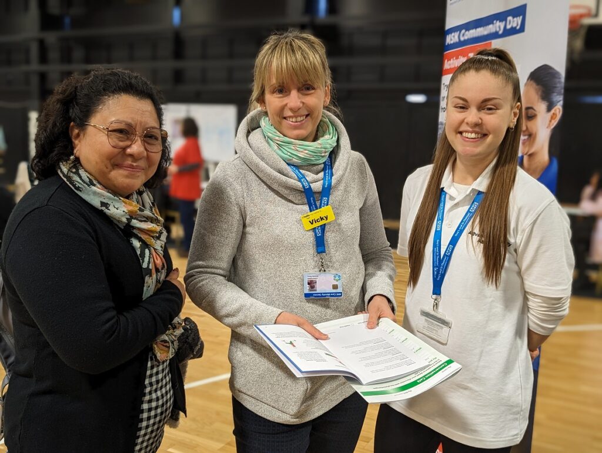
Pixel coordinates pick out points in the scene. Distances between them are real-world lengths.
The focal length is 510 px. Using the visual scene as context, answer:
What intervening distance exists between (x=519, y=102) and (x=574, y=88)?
21.0 ft

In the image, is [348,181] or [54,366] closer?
[54,366]

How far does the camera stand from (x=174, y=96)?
9.66m

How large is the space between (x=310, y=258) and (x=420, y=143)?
6.92 metres

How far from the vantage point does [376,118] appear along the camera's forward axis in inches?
323

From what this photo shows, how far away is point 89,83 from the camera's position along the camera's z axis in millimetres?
1232

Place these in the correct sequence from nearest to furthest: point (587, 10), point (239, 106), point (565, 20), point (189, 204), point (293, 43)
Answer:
point (293, 43)
point (565, 20)
point (587, 10)
point (189, 204)
point (239, 106)

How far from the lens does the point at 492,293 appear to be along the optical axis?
1502mm

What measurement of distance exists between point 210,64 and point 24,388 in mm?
8665

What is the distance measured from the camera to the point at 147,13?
9.82 m

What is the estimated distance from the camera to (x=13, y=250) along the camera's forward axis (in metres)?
1.12

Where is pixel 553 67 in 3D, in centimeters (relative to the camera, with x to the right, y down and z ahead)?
(111, -69, 224)

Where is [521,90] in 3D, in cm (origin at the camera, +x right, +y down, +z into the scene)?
(99, -61, 228)

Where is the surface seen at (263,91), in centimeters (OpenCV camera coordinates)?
(-11, -40, 152)

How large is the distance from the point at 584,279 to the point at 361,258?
611 centimetres

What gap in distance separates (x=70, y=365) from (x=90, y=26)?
10.9 meters

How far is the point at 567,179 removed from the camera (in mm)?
7336

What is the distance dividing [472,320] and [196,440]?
5.51 feet

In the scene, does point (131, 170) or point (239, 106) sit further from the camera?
point (239, 106)

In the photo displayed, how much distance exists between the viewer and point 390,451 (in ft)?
5.61

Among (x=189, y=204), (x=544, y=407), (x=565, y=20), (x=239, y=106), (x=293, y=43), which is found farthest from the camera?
(x=239, y=106)

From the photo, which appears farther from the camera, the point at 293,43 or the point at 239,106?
the point at 239,106

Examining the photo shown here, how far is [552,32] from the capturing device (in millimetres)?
2195
